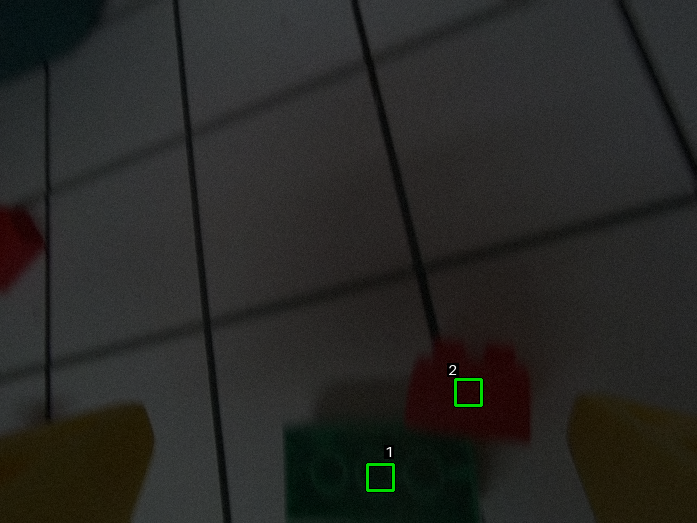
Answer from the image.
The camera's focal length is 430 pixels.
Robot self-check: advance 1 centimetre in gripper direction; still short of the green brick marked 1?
yes

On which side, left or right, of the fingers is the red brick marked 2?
right

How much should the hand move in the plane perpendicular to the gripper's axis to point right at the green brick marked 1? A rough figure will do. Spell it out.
right: one centimetre; down: five centimetres

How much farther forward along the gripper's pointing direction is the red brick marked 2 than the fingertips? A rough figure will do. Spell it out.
two centimetres

